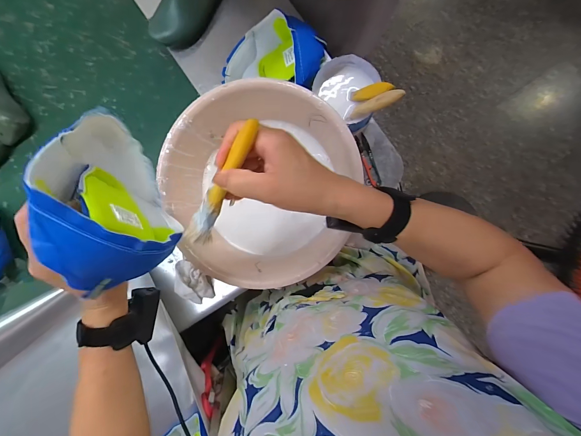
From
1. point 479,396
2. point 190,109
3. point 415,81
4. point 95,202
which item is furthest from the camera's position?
point 415,81

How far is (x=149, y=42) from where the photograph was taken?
581mm

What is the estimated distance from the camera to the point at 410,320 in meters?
0.273

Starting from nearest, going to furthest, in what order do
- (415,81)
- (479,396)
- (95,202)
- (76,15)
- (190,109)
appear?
(479,396) < (95,202) < (190,109) < (76,15) < (415,81)

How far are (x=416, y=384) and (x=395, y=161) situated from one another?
401mm

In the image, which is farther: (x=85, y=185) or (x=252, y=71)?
(x=252, y=71)

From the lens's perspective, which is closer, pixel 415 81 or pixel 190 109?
pixel 190 109

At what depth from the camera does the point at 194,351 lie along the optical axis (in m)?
0.553

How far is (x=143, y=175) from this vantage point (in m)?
0.369

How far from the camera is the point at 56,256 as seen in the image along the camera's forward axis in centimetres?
22.4

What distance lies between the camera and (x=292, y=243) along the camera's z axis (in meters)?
0.498

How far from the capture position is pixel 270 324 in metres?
0.377

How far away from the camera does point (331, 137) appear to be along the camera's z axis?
16.92 inches

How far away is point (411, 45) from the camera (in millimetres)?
1205

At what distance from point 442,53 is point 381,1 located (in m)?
0.828

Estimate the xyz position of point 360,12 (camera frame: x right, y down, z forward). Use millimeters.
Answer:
(155, -457, 602)

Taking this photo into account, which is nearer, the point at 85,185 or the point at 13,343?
the point at 85,185

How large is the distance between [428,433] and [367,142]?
17.23 inches

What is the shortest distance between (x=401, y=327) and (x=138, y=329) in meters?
0.319

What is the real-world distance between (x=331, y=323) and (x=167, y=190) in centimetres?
32.0

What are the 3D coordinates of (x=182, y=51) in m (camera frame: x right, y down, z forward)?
(-0.215, -0.332, 0.542)

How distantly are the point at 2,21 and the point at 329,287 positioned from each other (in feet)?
3.036

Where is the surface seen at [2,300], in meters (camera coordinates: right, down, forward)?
(-0.703, 0.201, 0.661)
